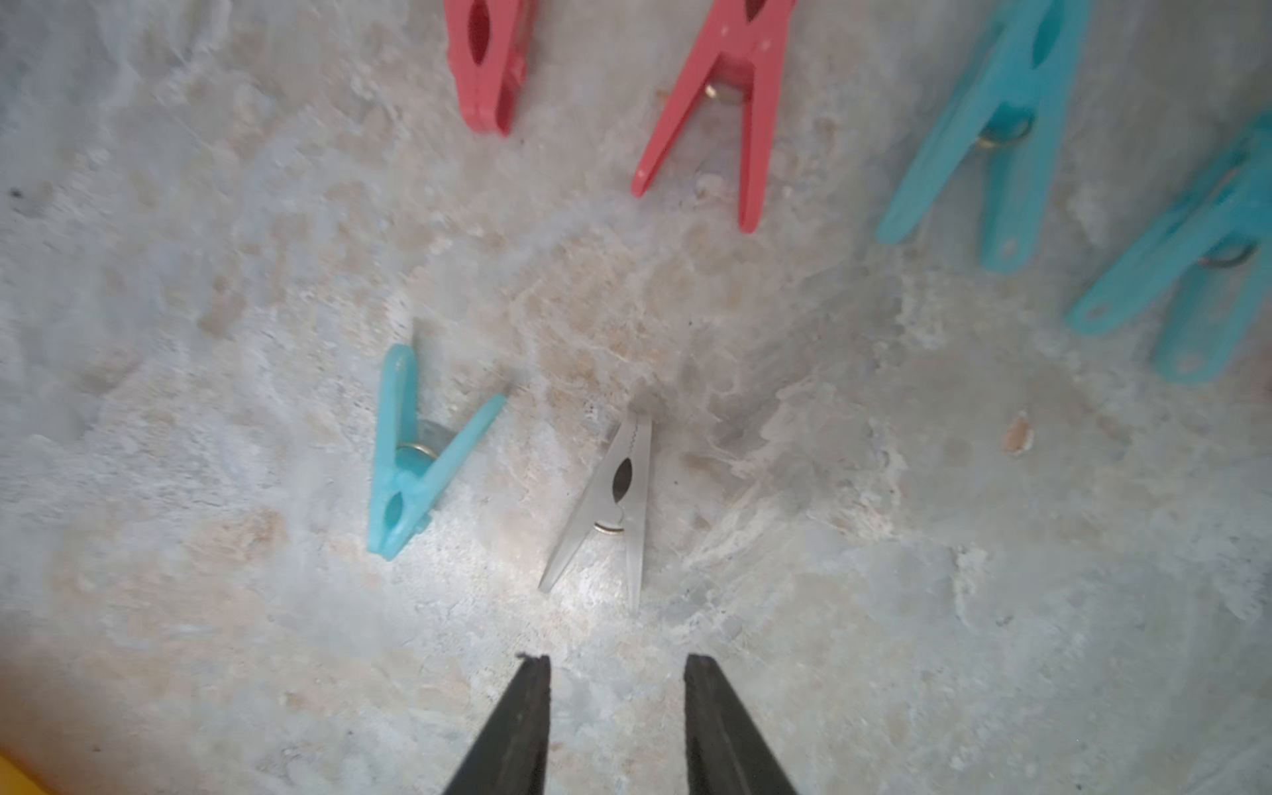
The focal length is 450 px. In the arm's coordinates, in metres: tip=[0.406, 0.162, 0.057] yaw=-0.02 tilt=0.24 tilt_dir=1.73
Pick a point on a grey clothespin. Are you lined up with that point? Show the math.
Grey clothespin: at (616, 509)
Going straight down, the gripper lands at: (628, 563)
Offset right in the picture ≈ -0.003 m
Offset up in the picture ≈ 0.017 m
Picture right, in the arm's axes = (cos(yaw), sin(yaw)) = (cos(-0.02), sin(-0.02)) = (1.000, -0.020)
Picture up, in the arm's axes = (-sin(yaw), cos(yaw)) = (0.020, 1.000)
Move = offset right × picture right + offset up × picture up = -0.003 × (1.000, -0.020) + 0.017 × (0.020, 1.000) = (-0.003, 0.017) m
New position = tip + move = (0.406, 0.162) + (-0.003, 0.017) = (0.403, 0.179) m
Distance to move = √((-0.003)² + 0.017²) = 0.017 m
Lined up (within 0.02 m)? 0.017 < 0.02, so yes
